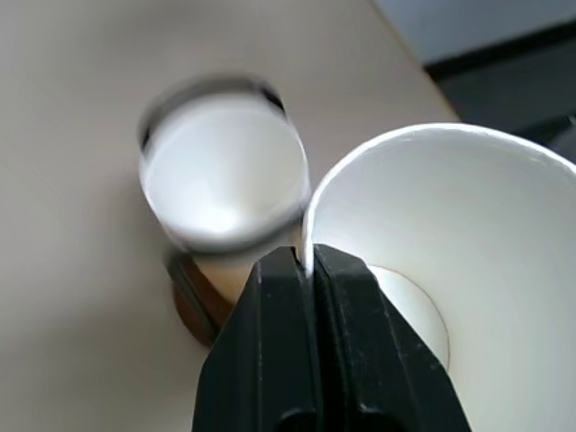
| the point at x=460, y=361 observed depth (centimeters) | 14.7 |
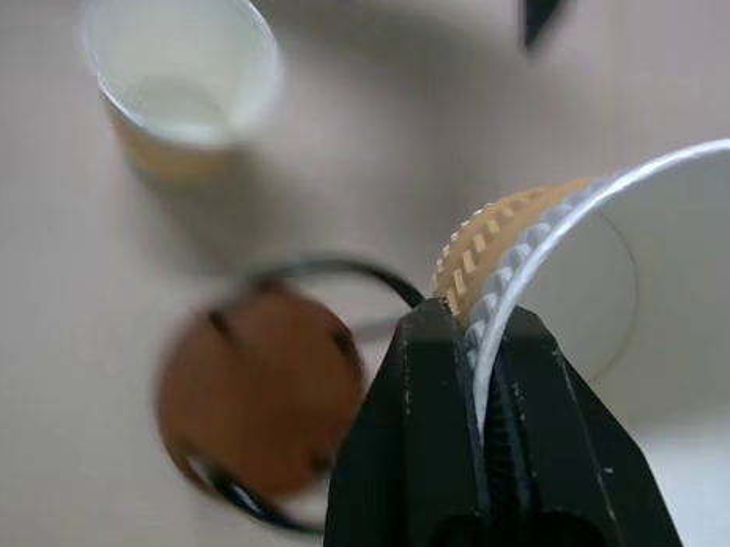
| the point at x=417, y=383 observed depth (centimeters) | 6.8 |
